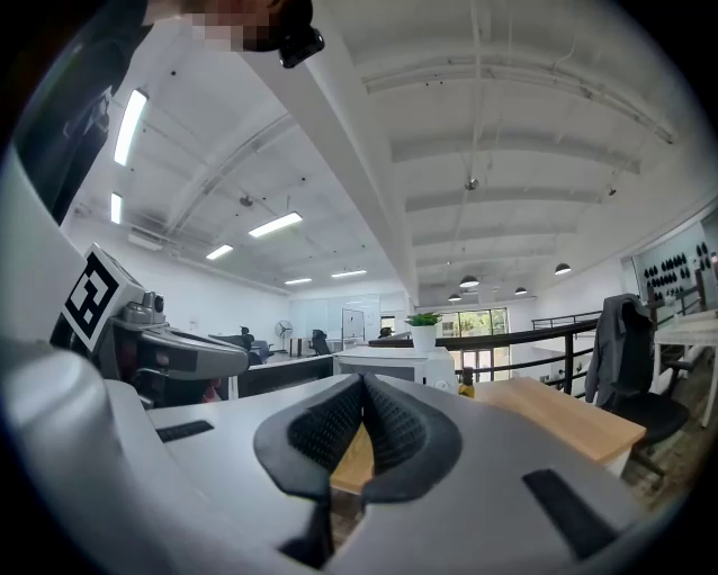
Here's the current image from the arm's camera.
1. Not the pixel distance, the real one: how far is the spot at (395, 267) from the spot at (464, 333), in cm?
About 578.1 cm.
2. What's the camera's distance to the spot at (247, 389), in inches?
About 13.7 in.
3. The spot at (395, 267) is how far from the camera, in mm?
About 3154 mm.
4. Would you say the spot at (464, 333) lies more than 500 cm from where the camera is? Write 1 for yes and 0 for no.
1
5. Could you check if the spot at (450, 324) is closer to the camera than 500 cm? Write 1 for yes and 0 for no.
0
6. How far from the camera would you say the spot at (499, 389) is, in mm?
About 747 mm.
